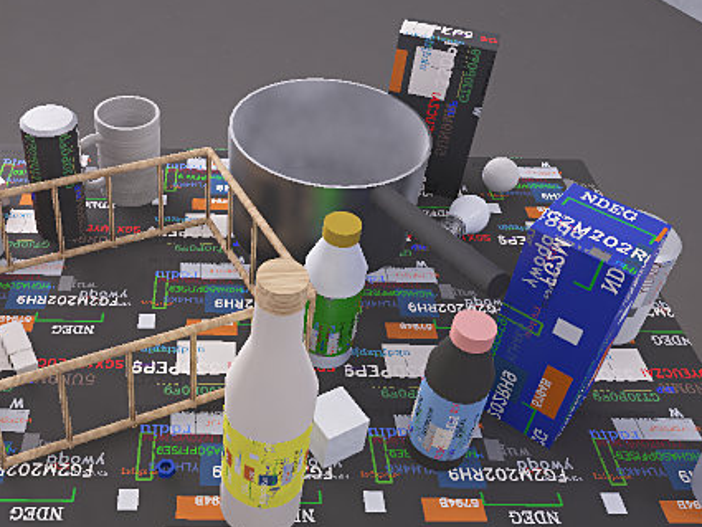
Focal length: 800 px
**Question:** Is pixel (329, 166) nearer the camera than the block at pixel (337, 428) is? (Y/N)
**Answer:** N.

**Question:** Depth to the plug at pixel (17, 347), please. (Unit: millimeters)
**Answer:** About 653 mm from the camera.

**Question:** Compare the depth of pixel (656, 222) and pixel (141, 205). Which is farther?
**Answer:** Farther: pixel (141, 205)

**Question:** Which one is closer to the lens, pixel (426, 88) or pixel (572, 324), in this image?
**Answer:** Pixel (572, 324) is closest.

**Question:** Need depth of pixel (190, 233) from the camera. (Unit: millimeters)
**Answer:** 824 mm from the camera.

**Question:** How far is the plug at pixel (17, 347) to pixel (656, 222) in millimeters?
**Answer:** Somewhere around 511 mm.

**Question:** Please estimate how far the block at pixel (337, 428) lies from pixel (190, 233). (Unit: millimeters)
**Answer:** roughly 304 mm

